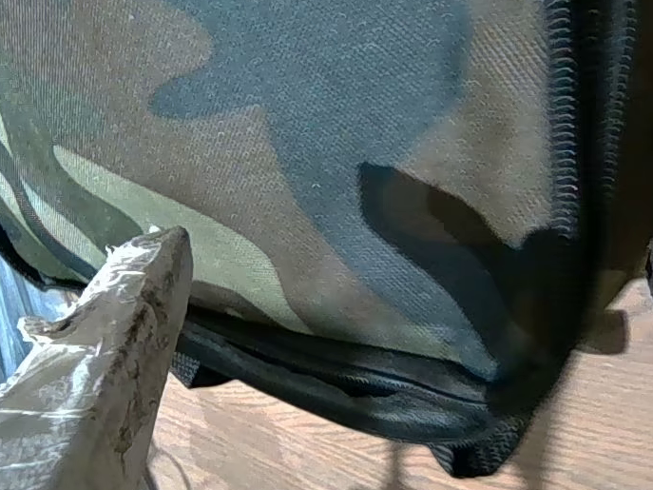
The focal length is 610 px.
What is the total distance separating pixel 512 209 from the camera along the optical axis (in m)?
0.157

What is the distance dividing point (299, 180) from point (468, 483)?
0.301m

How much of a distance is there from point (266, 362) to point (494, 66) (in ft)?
0.447

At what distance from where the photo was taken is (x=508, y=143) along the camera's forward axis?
6.00 inches

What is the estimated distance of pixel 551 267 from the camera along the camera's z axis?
15.4 centimetres

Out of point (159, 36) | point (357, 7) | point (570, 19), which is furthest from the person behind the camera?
point (159, 36)

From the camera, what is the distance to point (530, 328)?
16.4 centimetres

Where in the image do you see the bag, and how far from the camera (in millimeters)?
[234, 85], 198 millimeters

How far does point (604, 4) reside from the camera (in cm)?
12.9

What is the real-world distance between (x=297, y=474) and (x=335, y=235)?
38.9 cm

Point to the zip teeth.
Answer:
(567, 85)

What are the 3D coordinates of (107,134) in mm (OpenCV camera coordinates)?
(-83, -42, 246)

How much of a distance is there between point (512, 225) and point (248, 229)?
0.096m

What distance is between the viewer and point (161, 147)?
230 mm

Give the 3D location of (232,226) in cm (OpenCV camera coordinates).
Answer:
(-3.3, -0.6, 22.2)

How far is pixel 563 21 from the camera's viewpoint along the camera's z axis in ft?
0.436

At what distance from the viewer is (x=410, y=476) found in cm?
44.1

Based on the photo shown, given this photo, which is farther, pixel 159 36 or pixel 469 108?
pixel 159 36

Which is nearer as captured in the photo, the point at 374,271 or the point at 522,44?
the point at 522,44
